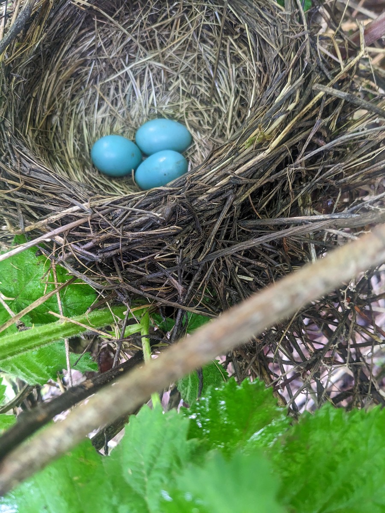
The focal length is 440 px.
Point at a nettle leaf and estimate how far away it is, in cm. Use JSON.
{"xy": [236, 417], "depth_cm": 16.7}
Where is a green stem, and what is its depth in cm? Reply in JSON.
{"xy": [147, 350], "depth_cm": 23.7}
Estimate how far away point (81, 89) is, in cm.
35.1
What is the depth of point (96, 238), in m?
0.248
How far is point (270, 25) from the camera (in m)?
0.278
